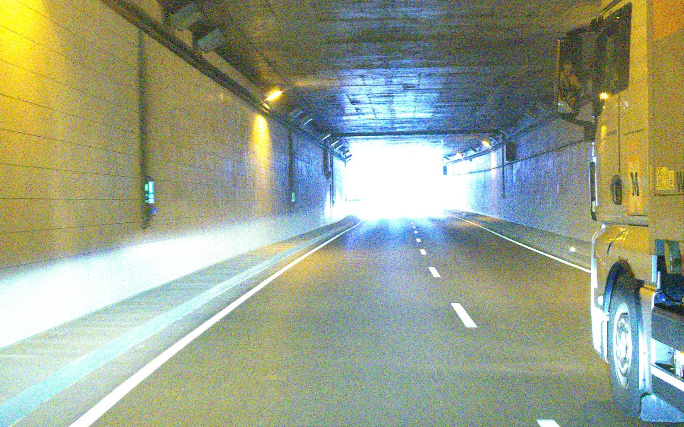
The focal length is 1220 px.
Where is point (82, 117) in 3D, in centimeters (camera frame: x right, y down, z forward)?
(-278, -98, 1315)

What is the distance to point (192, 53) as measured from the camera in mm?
20003

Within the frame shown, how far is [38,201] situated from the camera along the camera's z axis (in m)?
11.3

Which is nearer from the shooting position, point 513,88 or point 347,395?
point 347,395

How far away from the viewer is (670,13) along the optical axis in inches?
279

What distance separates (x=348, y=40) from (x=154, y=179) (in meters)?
8.31

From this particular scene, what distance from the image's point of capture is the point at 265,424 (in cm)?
812

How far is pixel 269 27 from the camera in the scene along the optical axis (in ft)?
73.8

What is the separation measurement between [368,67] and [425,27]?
22.6ft

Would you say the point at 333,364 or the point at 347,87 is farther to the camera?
the point at 347,87

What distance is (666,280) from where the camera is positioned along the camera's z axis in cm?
741

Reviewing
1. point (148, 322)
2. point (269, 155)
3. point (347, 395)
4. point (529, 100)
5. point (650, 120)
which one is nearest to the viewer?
point (650, 120)

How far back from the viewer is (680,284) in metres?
7.74

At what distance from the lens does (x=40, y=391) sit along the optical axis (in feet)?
27.7

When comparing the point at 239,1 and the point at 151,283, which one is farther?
the point at 239,1

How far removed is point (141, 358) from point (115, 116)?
4376 mm

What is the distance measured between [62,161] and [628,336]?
618cm

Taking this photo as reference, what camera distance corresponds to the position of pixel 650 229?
26.6 feet

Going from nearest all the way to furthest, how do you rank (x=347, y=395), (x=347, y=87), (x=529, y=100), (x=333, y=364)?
1. (x=347, y=395)
2. (x=333, y=364)
3. (x=347, y=87)
4. (x=529, y=100)

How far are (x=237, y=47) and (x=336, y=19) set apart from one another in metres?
2.56

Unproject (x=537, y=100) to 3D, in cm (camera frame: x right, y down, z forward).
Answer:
(674, -369, 4155)

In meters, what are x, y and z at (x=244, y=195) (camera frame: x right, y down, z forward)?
(-2.13, -0.31, 27.40)

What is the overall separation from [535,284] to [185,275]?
5.99m
